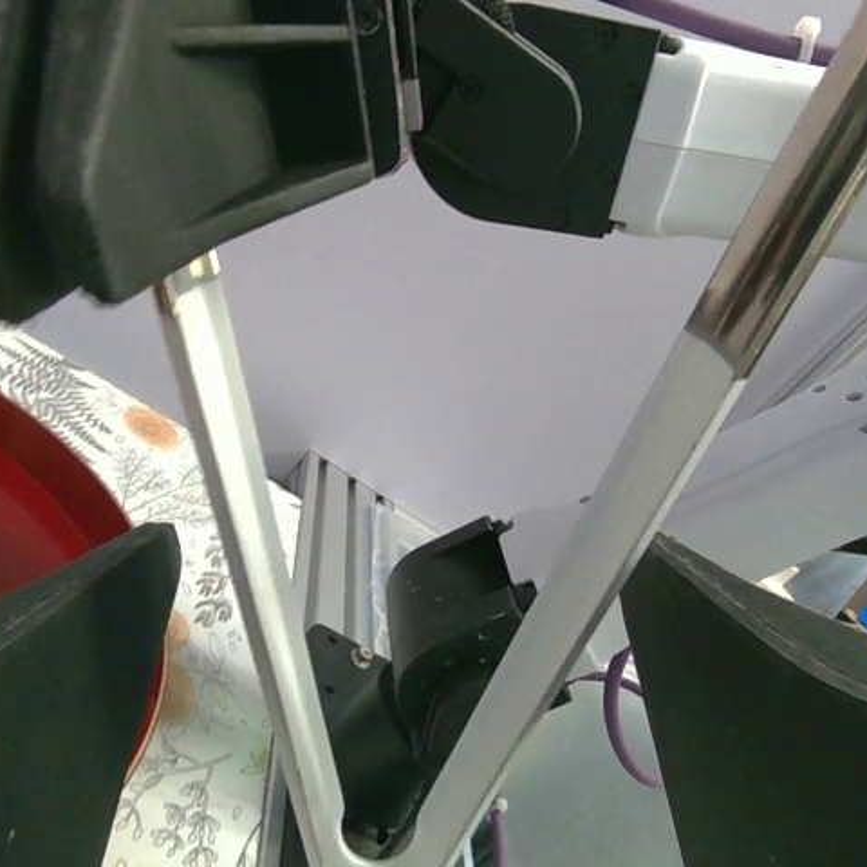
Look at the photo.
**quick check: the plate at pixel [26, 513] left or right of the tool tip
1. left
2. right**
1.

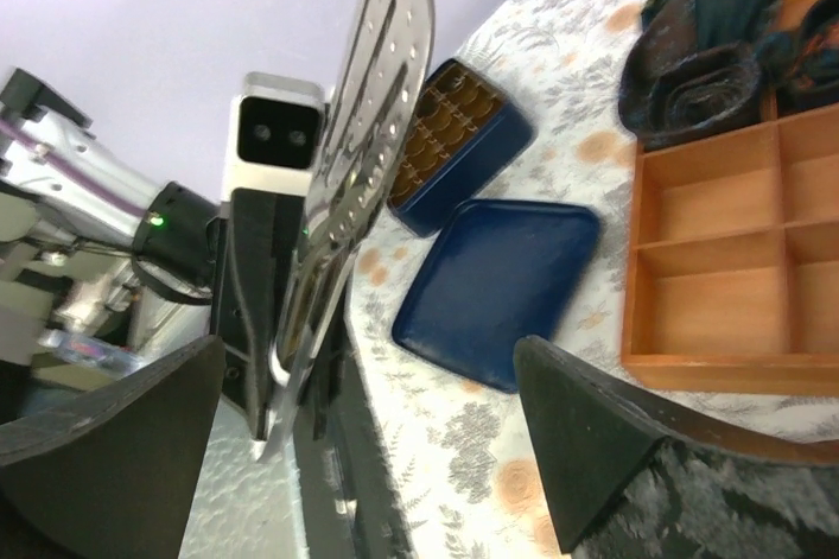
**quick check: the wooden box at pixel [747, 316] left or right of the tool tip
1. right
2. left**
1.

